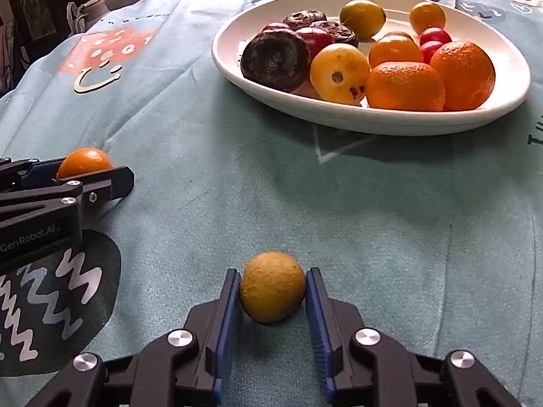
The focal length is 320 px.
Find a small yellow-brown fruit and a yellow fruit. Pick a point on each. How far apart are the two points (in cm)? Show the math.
Small yellow-brown fruit: pixel (272, 292), depth: about 10.9 cm
Yellow fruit: pixel (339, 72), depth: about 16.8 cm
Gap in the image plane: about 11.2 cm
Depth gap = 16.8 - 10.9 = 5.9 cm
Total distance = sqrt(gap in the image plane^2 + depth gap^2) = sqrt(11.2^2 + 5.9^2) = 12.7 cm
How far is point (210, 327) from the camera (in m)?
0.087
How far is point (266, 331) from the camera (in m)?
0.116
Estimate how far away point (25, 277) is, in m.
0.142
